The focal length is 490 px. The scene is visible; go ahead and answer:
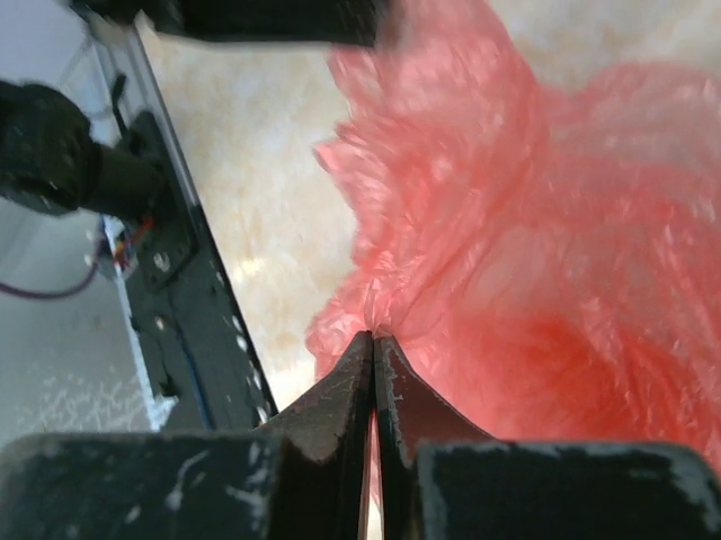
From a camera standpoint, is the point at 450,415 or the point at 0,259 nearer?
the point at 450,415

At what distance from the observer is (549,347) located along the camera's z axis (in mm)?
238

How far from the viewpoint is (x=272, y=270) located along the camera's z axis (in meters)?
0.373

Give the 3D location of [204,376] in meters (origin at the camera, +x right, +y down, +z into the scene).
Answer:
(-0.123, 0.084, 0.390)

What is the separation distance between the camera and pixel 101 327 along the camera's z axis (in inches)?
19.53

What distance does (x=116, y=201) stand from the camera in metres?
0.439

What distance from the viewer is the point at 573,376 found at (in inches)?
9.04

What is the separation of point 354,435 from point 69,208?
0.411 meters

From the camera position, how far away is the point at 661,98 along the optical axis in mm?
229

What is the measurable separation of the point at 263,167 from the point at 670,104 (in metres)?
0.287

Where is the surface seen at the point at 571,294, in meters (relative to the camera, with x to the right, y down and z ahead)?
(0.106, 0.012, 0.238)

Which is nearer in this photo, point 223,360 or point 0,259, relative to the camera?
point 223,360

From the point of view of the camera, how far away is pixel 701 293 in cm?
20.5

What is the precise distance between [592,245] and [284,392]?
0.222 meters

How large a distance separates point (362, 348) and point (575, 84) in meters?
0.212

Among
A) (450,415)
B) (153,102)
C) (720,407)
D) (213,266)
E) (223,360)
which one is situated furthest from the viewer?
(153,102)

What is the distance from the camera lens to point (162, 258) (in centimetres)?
44.2

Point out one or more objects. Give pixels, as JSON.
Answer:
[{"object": "red film", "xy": [587, 281]}]
